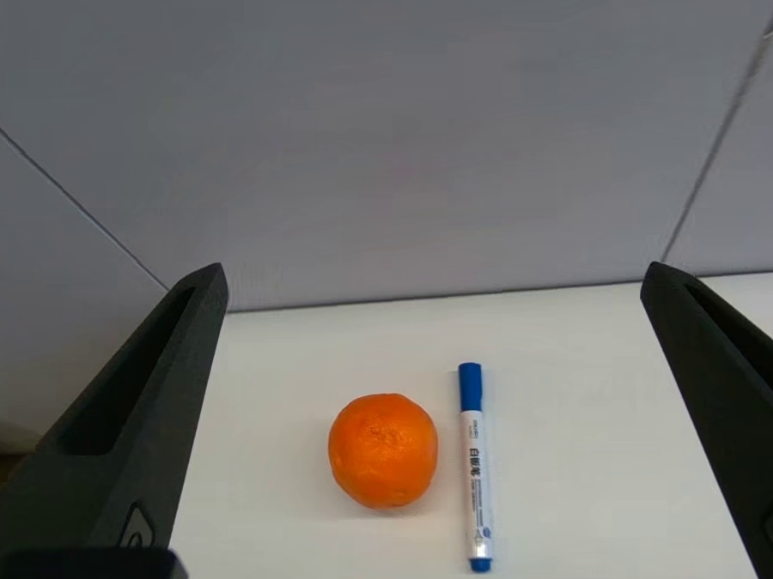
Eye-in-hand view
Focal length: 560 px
The real width of the orange located at <382, 437> is roughly 71 mm.
The pen located at <478, 503> and the orange located at <382, 437> are 87 mm apart.
